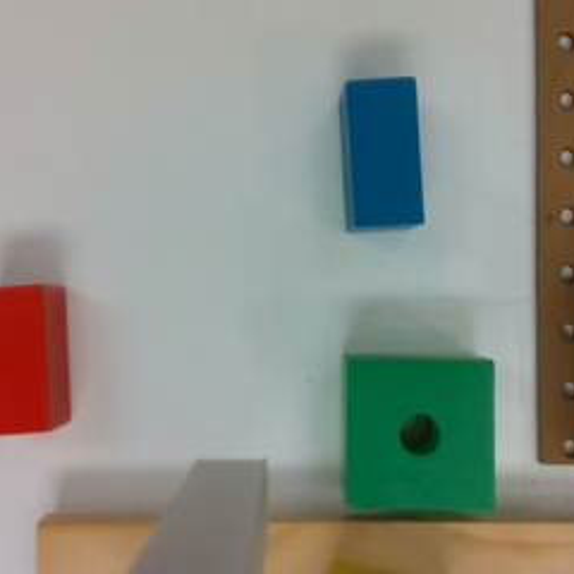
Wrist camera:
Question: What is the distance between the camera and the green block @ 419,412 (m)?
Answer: 0.294

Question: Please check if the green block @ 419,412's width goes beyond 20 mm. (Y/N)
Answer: Y

